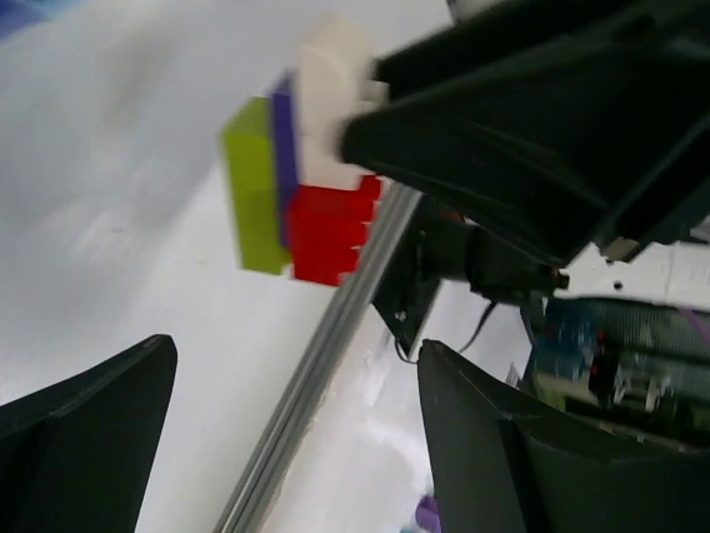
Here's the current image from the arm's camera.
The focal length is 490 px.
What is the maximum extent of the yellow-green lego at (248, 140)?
My estimate is 66mm.
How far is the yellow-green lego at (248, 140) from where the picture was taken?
167mm from the camera.
